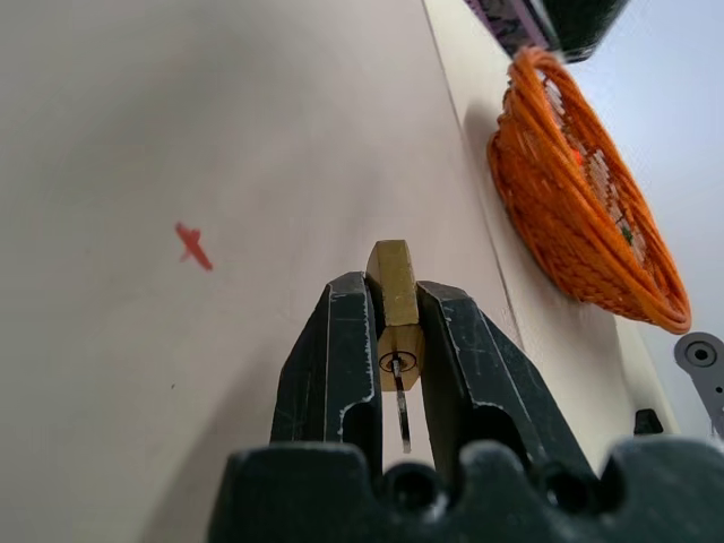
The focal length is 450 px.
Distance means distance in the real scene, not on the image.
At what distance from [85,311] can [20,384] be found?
0.067ft

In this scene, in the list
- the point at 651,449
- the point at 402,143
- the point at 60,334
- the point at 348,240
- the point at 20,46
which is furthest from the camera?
the point at 402,143

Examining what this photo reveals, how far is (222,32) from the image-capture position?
19.2 cm

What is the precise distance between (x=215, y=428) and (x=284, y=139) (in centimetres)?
12.4

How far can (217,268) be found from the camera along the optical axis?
0.444ft

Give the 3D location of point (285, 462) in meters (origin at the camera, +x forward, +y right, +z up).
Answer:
(0.055, -0.009, -0.024)

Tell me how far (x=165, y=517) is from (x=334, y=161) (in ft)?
0.53

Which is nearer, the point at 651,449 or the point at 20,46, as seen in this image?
the point at 651,449

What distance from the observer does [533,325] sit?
1.042 feet

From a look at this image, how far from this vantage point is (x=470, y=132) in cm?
38.6

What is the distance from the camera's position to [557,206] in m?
0.31

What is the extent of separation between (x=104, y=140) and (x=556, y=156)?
10.36 inches

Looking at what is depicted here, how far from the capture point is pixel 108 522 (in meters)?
0.09

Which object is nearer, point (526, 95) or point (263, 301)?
point (263, 301)

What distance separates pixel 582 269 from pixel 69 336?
322mm

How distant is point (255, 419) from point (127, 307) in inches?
1.79

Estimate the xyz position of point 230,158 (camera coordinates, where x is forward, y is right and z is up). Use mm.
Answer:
(161, -48, 40)

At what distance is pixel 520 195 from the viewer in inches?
13.38

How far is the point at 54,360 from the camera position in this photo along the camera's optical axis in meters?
0.09

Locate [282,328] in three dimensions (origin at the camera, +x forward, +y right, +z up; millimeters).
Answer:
(145, -26, -19)

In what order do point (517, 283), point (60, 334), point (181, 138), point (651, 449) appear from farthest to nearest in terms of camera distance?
point (517, 283) → point (181, 138) → point (60, 334) → point (651, 449)

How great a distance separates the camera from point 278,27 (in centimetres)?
22.8

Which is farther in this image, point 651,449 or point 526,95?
point 526,95
